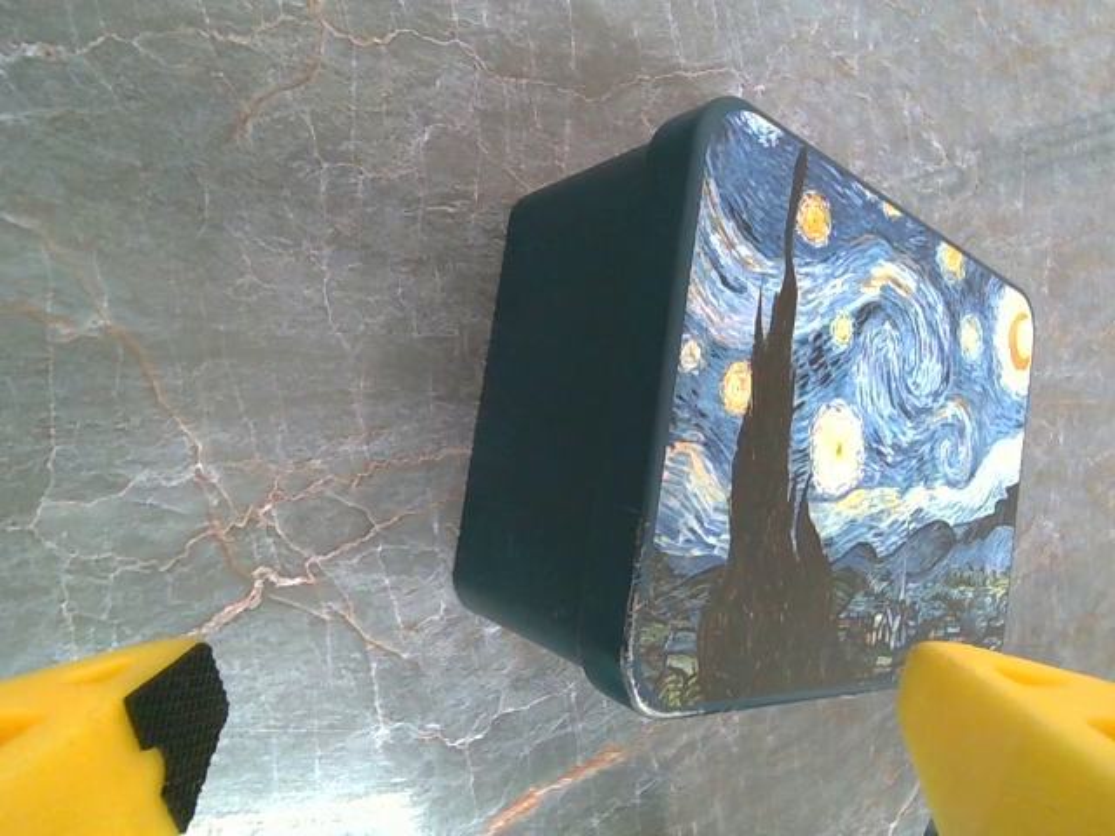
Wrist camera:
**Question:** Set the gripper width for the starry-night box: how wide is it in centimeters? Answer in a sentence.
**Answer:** Width-wise, the starry-night box comes in at 12.5 cm.

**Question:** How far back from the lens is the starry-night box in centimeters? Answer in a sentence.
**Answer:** Along the camera's viewing axis, the starry-night box is 14.6 cm out.

